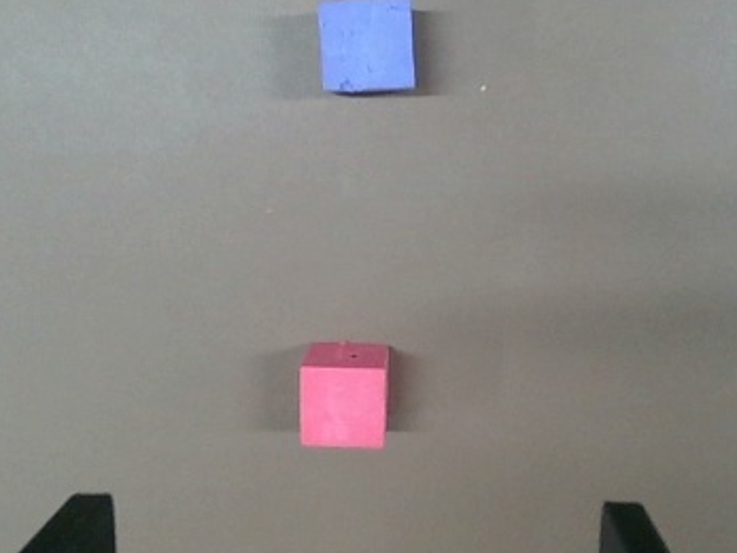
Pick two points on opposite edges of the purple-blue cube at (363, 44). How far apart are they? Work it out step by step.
True size ≈ 6.0 cm
Endpoints: (320, 47), (412, 42)
Size in the image = sqrt((412 - 320)^2 + (47 - 42)^2) = 92 px
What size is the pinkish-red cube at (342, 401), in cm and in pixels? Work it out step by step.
True size ≈ 7.5 cm
Endpoints: (341, 444), (345, 342)
Size in the image = sqrt((345 - 341)^2 + (444 - 342)^2) = 102 px
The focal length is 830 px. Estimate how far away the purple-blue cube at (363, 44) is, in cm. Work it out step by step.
Depth = focal length * true size / size in the image = 830 * 6.0 / 92 = 54.1 cm
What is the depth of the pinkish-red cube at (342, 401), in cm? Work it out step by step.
Depth = focal length * true size / size in the image = 830 * 7.5 / 102 = 61.0 cm
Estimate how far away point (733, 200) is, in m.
0.618
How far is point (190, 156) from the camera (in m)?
0.617
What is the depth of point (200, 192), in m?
0.621
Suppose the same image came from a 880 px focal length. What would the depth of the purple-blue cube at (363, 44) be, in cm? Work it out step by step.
Depth = focal length * true size / size in the image = 880 * 6.0 / 92 = 57.4 cm
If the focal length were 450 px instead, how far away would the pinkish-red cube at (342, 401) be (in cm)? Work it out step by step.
Depth = focal length * true size / size in the image = 450 * 7.5 / 102 = 33.1 cm
